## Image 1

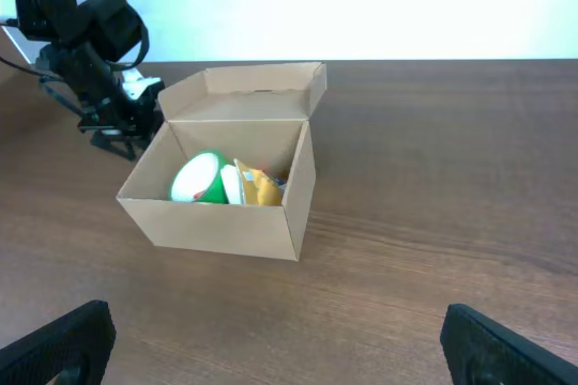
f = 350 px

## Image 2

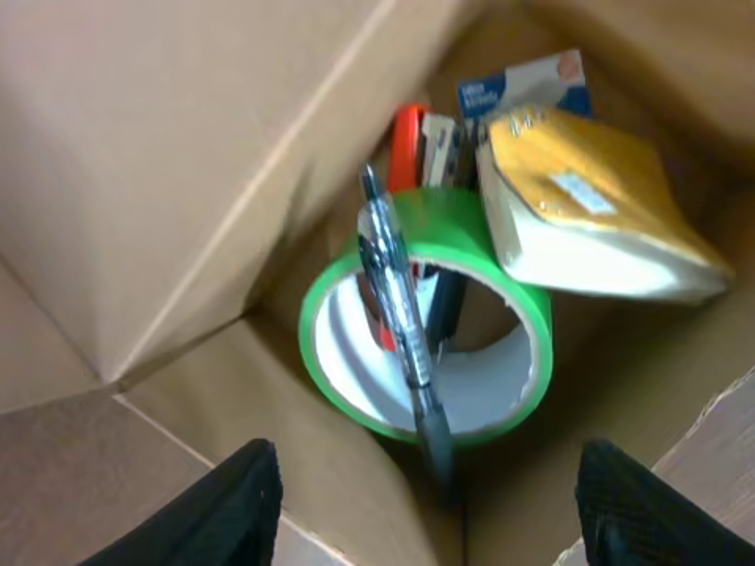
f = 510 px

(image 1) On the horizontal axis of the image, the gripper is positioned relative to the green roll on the right.
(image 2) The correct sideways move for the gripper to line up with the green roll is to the right.
